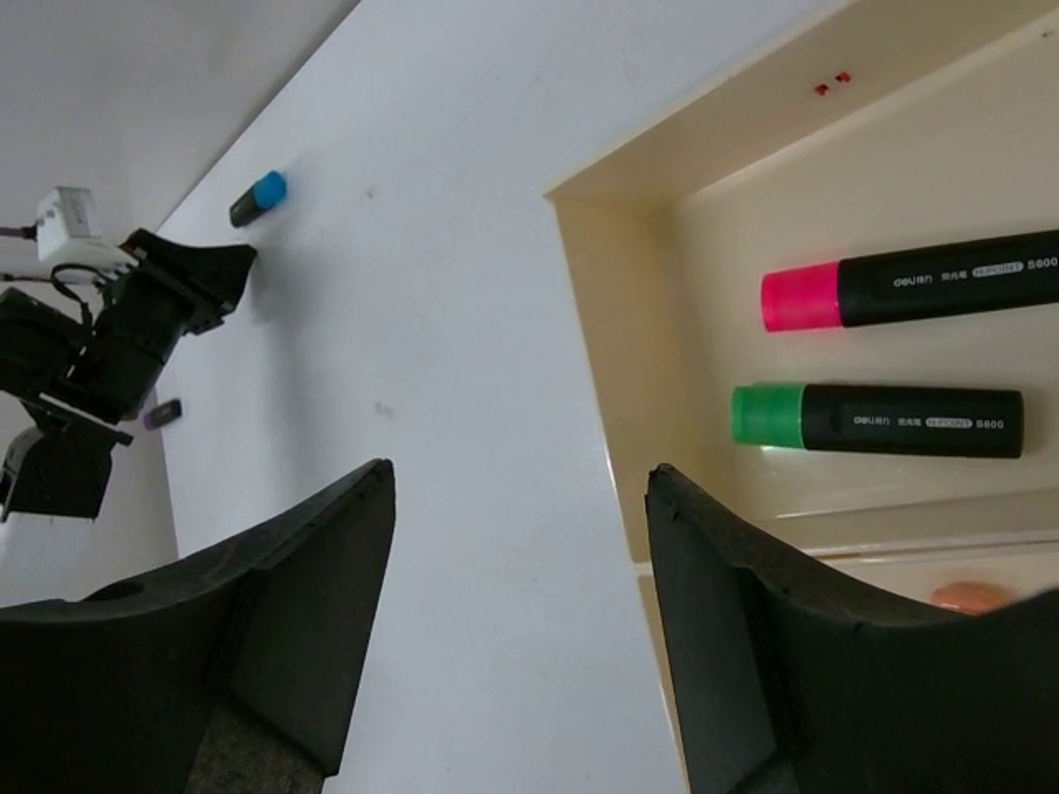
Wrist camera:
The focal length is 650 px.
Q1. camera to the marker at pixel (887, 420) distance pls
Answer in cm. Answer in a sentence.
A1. Relative to the camera, the marker at pixel (887, 420) sits at a depth of 24.3 centimetres.

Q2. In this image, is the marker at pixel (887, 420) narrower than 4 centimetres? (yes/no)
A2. Yes.

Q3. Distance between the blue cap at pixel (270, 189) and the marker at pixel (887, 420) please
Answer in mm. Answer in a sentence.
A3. The distance of the blue cap at pixel (270, 189) from the marker at pixel (887, 420) is about 547 millimetres.

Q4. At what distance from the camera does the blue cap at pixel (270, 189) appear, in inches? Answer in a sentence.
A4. The camera is separated from the blue cap at pixel (270, 189) by 23.1 inches.

